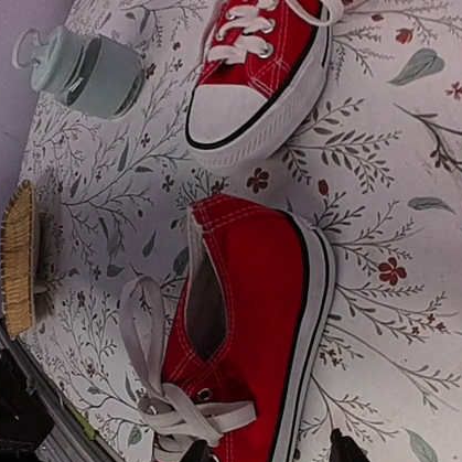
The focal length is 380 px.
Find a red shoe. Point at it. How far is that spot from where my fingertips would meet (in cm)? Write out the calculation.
Where the fingertips would meet: pixel (272, 454), depth ≈ 9.3 cm
Red shoe: pixel (227, 386), depth ≈ 19.6 cm
Ahead = object depth − fingertip depth = 19.6 − 9.3 = 10.3 cm
Right of the fingertips ≈ -2.3 cm
Down from the fingertips ≈ 1.5 cm
Total distance = √(ahead² + right² + down²) = √(10.3² + (-2.3)² + 1.5²) = 10.7 cm
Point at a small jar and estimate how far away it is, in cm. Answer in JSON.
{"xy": [93, 74], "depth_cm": 28.5}
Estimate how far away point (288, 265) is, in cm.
17.8
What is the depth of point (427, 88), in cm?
17.4
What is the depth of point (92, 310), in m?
0.355
